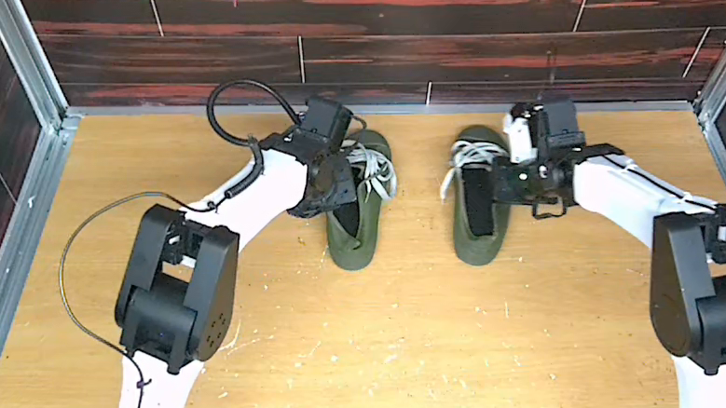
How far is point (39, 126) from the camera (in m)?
1.253
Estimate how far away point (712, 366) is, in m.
0.593
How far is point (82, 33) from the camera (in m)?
1.126
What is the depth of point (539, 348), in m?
0.950
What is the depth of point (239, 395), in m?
0.902
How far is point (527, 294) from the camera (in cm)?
99.9
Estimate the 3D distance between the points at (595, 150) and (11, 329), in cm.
82.1
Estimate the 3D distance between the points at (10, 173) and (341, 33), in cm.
59.2
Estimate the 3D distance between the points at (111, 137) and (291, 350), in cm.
52.4
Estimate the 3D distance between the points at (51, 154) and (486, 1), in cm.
79.1
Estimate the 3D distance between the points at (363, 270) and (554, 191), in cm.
32.1
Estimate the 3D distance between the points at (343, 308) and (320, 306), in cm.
3.4
